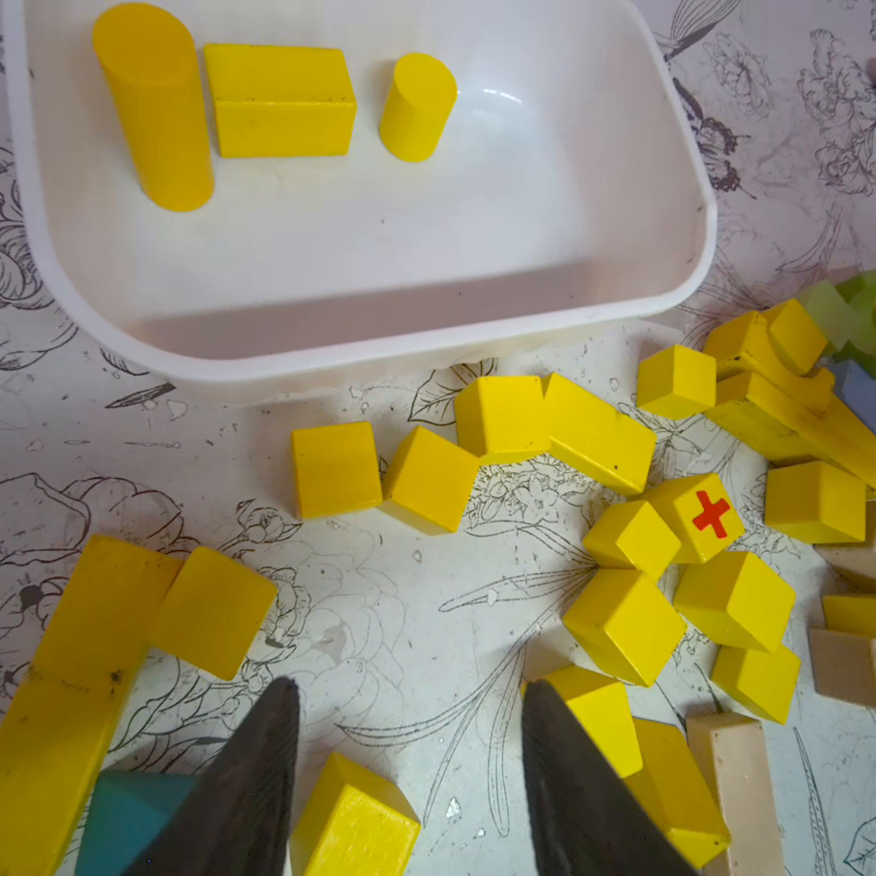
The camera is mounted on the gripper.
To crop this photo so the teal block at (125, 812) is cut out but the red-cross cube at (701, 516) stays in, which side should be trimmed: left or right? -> left
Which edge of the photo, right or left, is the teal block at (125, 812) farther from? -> right
